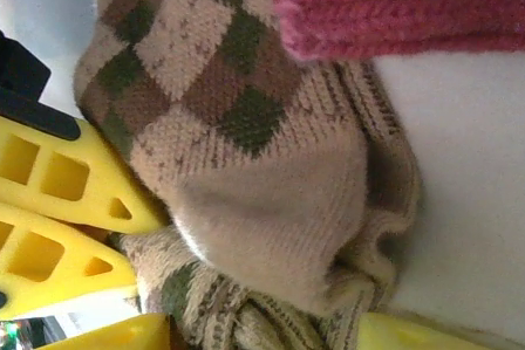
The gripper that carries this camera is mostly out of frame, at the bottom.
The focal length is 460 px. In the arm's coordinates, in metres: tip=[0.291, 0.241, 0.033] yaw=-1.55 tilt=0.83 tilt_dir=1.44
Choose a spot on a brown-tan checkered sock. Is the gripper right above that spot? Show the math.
Brown-tan checkered sock: pixel (246, 139)
Spot straight below the gripper: (265, 336)
Offset right in the image: about -0.010 m
Offset up in the image: about 0.038 m
Image right, in the arm's axes = (cos(yaw), sin(yaw)) = (cos(-1.55), sin(-1.55)) = (0.021, -1.000)
Image up, in the arm's axes = (-sin(yaw), cos(yaw)) = (1.000, 0.021)
Move = offset right * image right + offset up * image up = -0.010 * (0.021, -1.000) + 0.038 * (1.000, 0.021) = (0.038, 0.011) m
New position = tip + move = (0.291, 0.241) + (0.038, 0.011) = (0.329, 0.252) m
Distance to move = sqrt(0.038^2 + 0.011^2) = 0.040 m
Lined up (within 0.02 m)? 0.040 >= 0.02, so no
